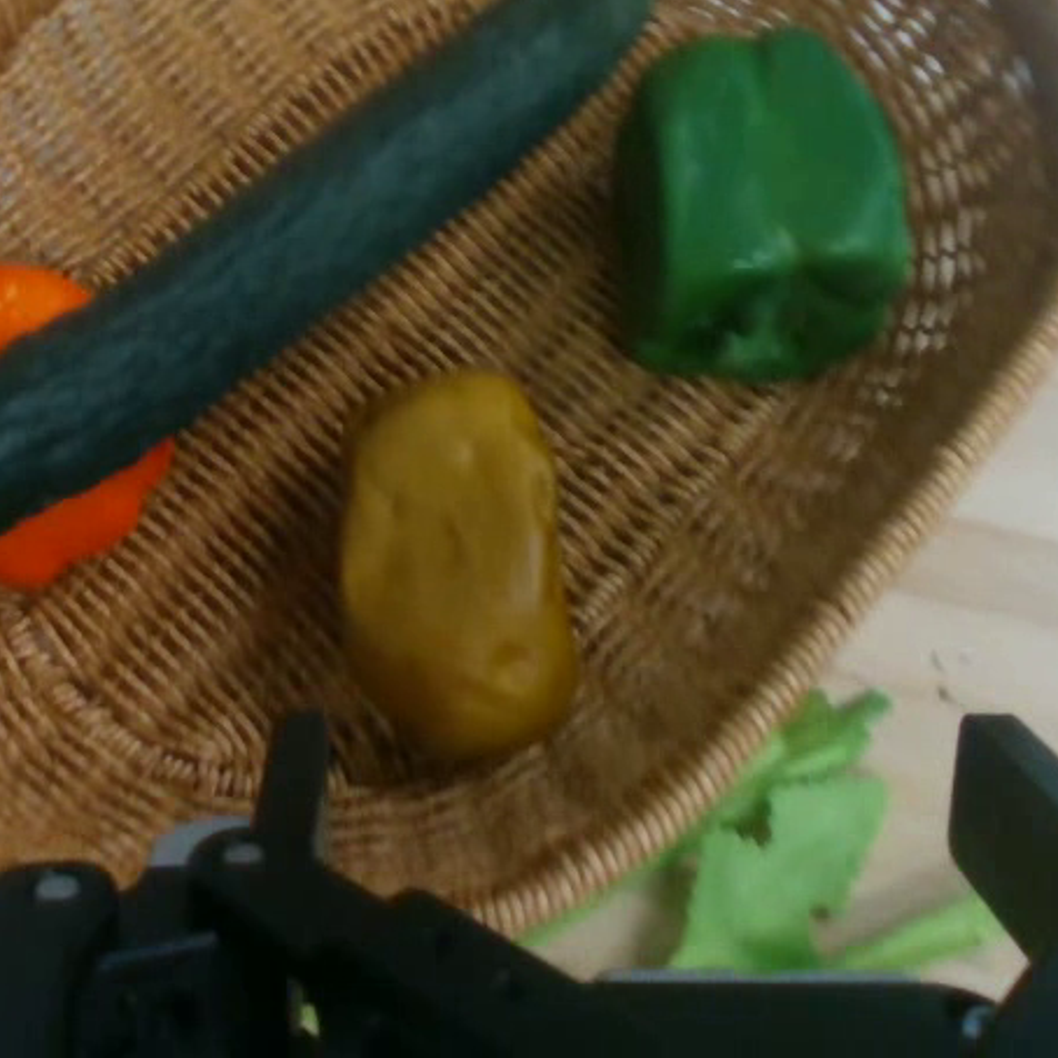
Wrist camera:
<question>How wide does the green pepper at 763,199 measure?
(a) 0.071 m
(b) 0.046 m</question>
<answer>(a)</answer>
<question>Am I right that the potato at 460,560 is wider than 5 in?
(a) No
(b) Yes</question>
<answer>(a)</answer>
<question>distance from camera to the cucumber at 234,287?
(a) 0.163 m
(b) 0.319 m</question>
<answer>(b)</answer>
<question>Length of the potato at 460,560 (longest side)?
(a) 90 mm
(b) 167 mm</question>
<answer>(a)</answer>
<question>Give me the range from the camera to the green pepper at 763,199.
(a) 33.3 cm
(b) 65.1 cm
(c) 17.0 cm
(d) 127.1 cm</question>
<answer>(a)</answer>
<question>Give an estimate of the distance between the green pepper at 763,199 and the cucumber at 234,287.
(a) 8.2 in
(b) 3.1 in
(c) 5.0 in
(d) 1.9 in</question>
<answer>(c)</answer>
